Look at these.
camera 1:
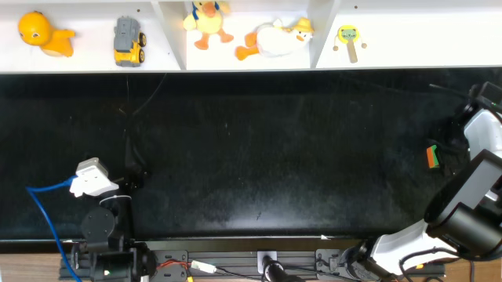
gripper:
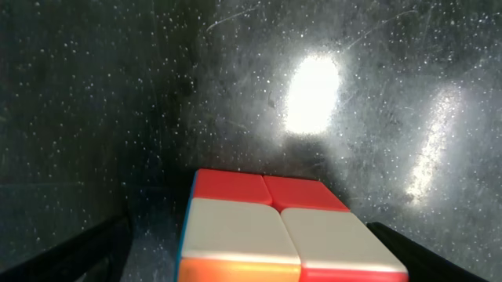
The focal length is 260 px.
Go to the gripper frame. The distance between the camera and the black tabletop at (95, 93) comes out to 9.2 cm.
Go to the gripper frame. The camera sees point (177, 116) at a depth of 9.6 cm.
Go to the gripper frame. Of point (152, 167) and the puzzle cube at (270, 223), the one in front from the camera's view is the puzzle cube at (270, 223).
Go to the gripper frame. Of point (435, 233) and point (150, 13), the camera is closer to point (150, 13).
